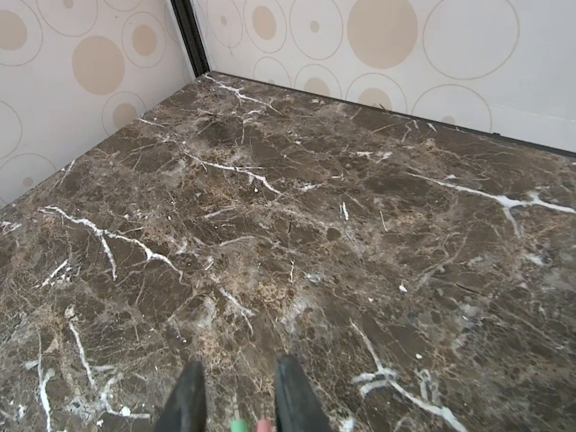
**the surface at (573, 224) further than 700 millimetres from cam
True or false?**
false

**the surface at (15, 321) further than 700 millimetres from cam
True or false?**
false

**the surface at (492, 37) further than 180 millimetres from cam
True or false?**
true

